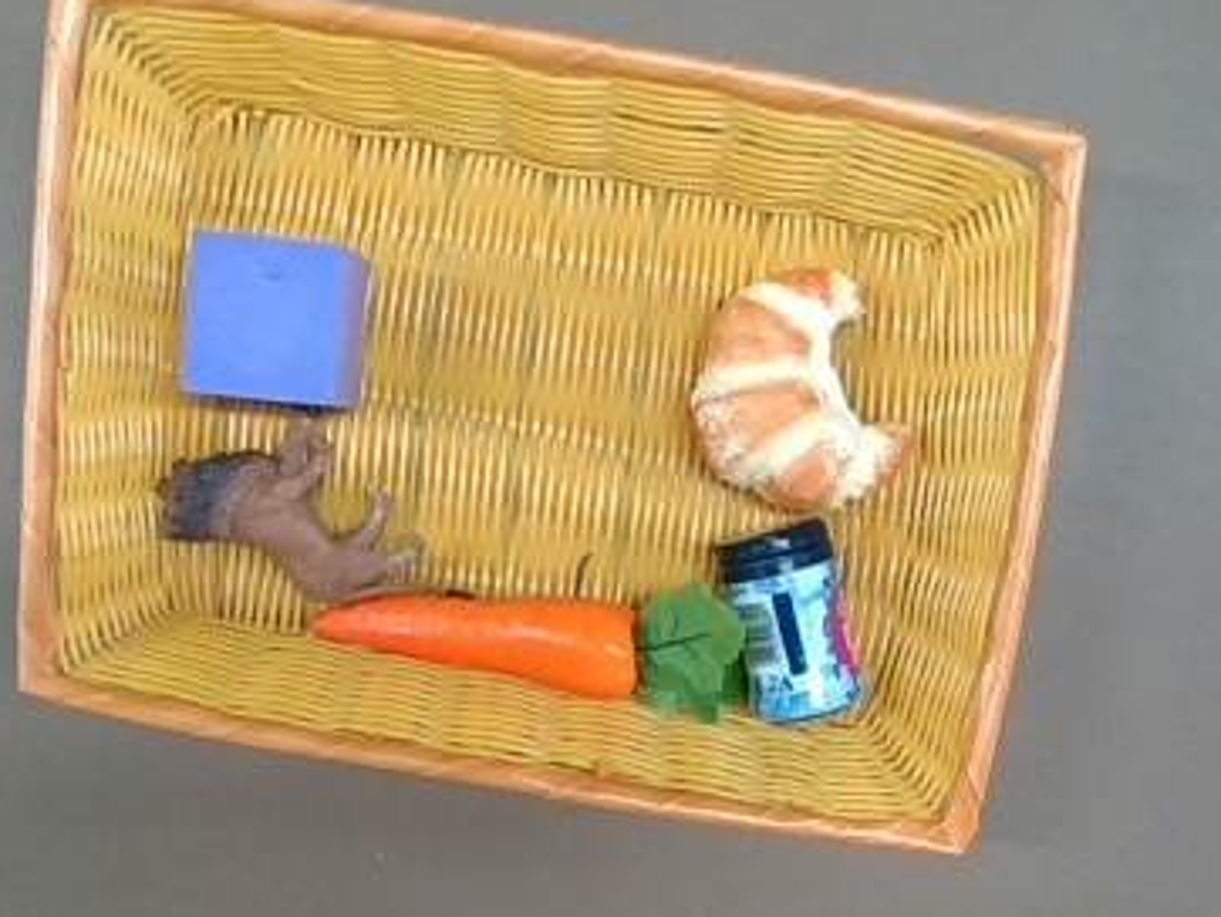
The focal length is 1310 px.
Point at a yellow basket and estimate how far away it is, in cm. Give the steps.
Position in the image: (558, 200)
Edges: (32, 331), (1044, 495)
Size in pixels = sqrt((1044 - 32)**2 + (495 - 331)**2) = 1025 px
Physical size ~ 39.9 cm
Depth = focal length * physical size / size in pixels = 1310 * 39.9 / 1025 = 51.0 cm
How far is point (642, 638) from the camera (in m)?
0.560
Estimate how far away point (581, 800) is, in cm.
53.7
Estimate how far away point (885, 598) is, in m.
0.584
